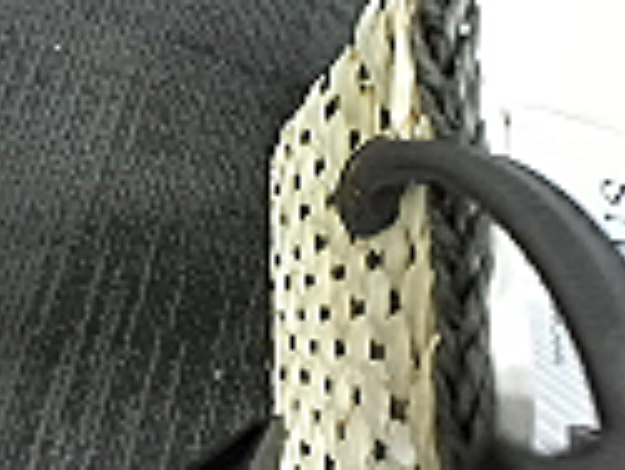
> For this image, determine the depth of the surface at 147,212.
Looks like 243 millimetres.
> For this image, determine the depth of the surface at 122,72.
Looks like 254 millimetres.
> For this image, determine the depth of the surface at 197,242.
Looks like 248 millimetres.
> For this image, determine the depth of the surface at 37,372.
Looks like 212 millimetres.
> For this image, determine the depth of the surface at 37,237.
Looks like 224 millimetres.
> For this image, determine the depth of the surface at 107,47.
Looks like 254 millimetres.
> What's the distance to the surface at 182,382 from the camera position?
About 232 millimetres.
